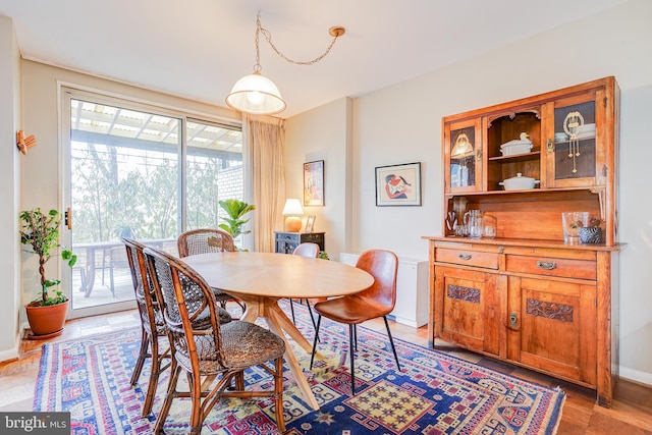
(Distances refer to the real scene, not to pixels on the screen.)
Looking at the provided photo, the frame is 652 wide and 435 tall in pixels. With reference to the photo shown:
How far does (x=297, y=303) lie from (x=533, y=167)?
9.53ft

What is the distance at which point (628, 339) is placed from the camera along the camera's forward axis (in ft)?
7.34

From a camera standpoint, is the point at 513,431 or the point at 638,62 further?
the point at 638,62

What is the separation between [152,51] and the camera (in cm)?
296

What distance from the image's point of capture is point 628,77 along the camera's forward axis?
2.25 m

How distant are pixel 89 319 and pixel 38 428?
2.06m

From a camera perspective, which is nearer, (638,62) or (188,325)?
(188,325)

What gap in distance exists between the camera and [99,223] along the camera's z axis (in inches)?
143

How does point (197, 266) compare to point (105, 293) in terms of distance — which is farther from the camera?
point (105, 293)

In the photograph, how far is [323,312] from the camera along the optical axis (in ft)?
7.32

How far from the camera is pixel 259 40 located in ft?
9.10

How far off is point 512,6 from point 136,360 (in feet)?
12.5

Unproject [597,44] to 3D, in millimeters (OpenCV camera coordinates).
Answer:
(2023, -1290, 2381)

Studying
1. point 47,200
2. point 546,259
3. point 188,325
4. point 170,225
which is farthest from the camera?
point 170,225

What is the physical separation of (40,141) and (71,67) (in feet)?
2.73

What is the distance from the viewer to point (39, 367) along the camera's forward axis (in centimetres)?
234

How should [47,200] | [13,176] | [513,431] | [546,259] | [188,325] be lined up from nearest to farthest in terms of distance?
[188,325] < [513,431] < [546,259] < [13,176] < [47,200]

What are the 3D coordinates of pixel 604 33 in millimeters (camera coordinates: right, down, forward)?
(2049, -1356, 2350)

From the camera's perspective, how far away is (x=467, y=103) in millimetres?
3123

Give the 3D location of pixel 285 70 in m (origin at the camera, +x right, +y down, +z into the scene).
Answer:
(-0.43, -1.55, 3.38)

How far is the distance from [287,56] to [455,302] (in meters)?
2.68

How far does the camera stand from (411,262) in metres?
3.27

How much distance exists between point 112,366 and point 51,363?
0.49m
